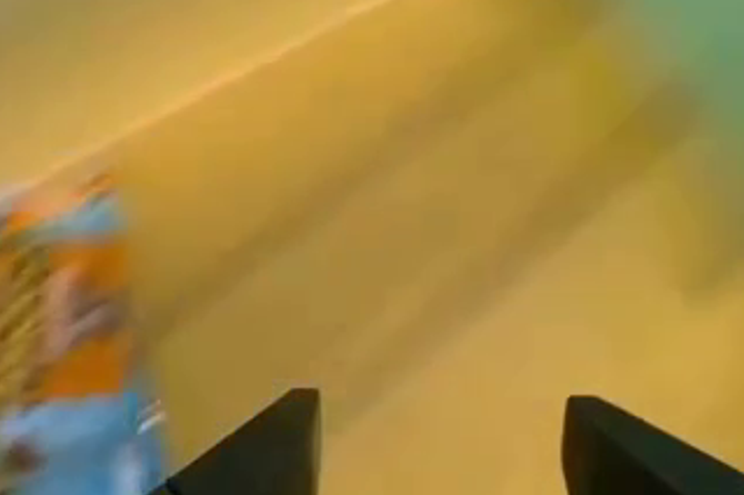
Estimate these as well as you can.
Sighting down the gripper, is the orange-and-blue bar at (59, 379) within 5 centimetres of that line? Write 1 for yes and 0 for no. 0
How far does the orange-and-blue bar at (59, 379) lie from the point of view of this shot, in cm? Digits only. 14.8
